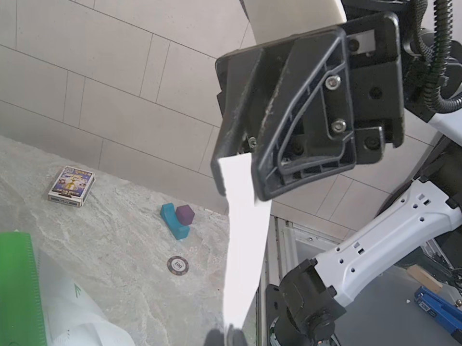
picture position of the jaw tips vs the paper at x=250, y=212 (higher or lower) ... lower
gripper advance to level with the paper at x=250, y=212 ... 38 millimeters
